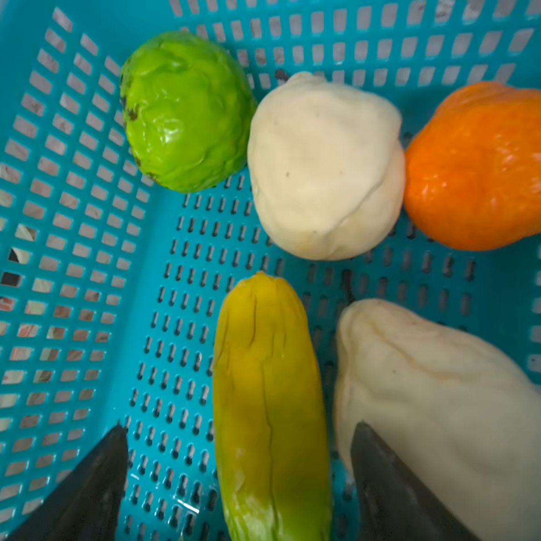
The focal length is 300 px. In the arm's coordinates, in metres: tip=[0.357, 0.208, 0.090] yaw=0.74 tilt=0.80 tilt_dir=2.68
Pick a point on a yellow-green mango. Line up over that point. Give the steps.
Yellow-green mango: at (266, 402)
Going straight down, the gripper lands at: (252, 429)
Error right in the picture ≈ 0.005 m
Error up in the picture ≈ 0.009 m
Picture right, in the arm's axes = (cos(yaw), sin(yaw)) = (cos(0.74), sin(0.74)) = (0.738, 0.674)
Picture up, in the arm's axes = (-sin(yaw), cos(yaw)) = (-0.674, 0.738)
Move = error right × picture right + error up × picture up = 0.005 × (0.738, 0.674) + 0.009 × (-0.674, 0.738) = (-0.002, 0.010) m
Target = tip + move = (0.357, 0.208) + (-0.002, 0.010) = (0.355, 0.218) m
Distance to move = √((-0.002)² + 0.010²) = 0.010 m
Lined up before the move (within 0.02 m)? 0.010 < 0.02, so yes
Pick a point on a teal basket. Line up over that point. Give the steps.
Teal basket: at (38, 300)
Going straight down, the gripper lands at: (252, 429)
Error right in the picture ≈ -0.108 m
Error up in the picture ≈ 0.049 m
Picture right, in the arm's axes = (cos(yaw), sin(yaw)) = (cos(0.74), sin(0.74)) = (0.738, 0.674)
Picture up, in the arm's axes = (-sin(yaw), cos(yaw)) = (-0.674, 0.738)
Move = error right × picture right + error up × picture up = -0.108 × (0.738, 0.674) + 0.049 × (-0.674, 0.738) = (-0.113, -0.037) m
Target = tip + move = (0.357, 0.208) + (-0.113, -0.037) = (0.244, 0.171) m
Distance to move = √((-0.113)² + (-0.037)²) = 0.119 m
Lined up before the move (within 0.02 m)? 0.119 ≥ 0.02, so no
